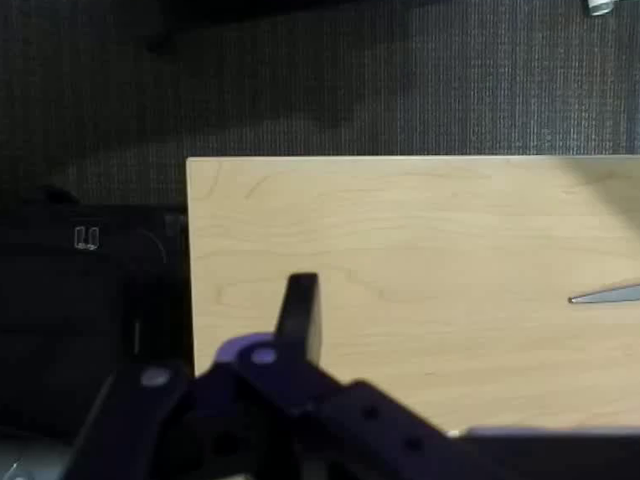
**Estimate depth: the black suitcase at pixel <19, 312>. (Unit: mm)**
971

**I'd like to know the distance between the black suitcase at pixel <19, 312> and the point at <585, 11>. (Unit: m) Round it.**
1.17

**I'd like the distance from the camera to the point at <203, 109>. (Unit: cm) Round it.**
120

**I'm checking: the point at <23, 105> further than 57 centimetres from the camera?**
Yes

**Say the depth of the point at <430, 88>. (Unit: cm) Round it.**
122

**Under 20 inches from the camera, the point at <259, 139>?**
No

